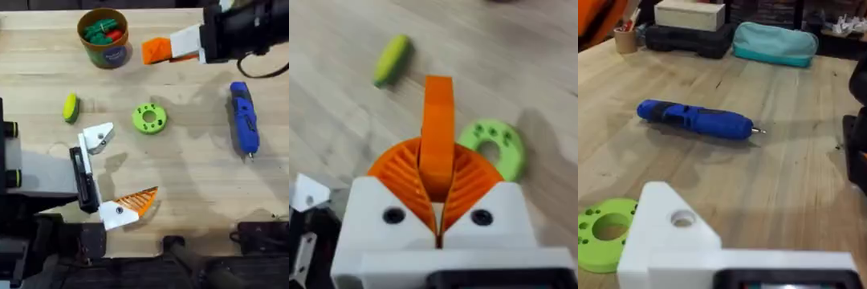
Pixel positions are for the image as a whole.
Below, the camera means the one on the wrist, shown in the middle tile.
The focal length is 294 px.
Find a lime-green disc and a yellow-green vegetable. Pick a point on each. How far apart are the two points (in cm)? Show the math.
Lime-green disc: at (494, 144), depth ~ 39.3 cm
Yellow-green vegetable: at (391, 59), depth ~ 46.1 cm
Offset across the image ~ 19.9 cm
Depth offset = 46.1 - 39.3 = 6.8 cm
Straight-line distance = sqrt(offset across the image**2 + depth offset**2) = sqrt(19.9**2 + 6.8**2) = 21.0 cm
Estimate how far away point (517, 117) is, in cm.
38.2
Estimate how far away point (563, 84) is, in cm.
35.7
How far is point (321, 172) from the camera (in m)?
0.57
